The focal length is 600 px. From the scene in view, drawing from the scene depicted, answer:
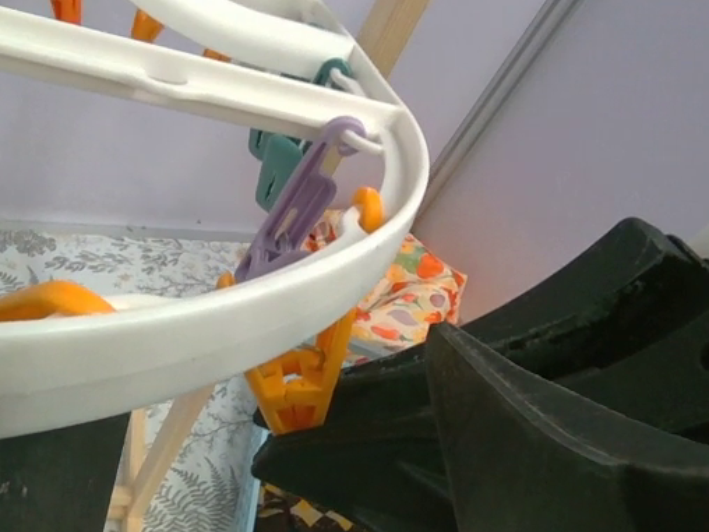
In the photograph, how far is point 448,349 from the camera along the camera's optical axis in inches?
5.20

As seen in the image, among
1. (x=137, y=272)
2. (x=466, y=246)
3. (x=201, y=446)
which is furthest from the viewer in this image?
(x=466, y=246)

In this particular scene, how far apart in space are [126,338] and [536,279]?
836mm

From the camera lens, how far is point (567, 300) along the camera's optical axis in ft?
0.563

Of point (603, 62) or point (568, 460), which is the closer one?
point (568, 460)

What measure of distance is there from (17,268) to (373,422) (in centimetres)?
61.5

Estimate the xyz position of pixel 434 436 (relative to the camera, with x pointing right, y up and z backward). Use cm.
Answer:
(1.9, -4.2, -15.0)

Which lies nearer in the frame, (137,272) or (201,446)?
(201,446)

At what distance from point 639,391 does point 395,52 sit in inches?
6.74

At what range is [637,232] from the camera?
0.176 m

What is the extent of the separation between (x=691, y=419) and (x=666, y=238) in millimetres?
60

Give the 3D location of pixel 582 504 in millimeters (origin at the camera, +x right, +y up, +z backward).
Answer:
(27, -28, -73)

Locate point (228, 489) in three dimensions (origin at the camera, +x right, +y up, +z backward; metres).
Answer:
(-0.126, -0.221, -0.586)

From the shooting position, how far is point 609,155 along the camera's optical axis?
780 mm

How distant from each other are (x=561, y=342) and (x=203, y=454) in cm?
50.8

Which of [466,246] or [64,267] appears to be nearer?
[64,267]

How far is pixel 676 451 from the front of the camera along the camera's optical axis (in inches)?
2.97

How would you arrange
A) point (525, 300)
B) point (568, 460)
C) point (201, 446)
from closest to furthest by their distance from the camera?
point (568, 460), point (525, 300), point (201, 446)

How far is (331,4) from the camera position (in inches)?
26.79

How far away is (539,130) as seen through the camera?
85.7 centimetres

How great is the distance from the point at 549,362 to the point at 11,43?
6.34 inches

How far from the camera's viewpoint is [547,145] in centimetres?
84.7

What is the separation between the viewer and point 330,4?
0.680 meters
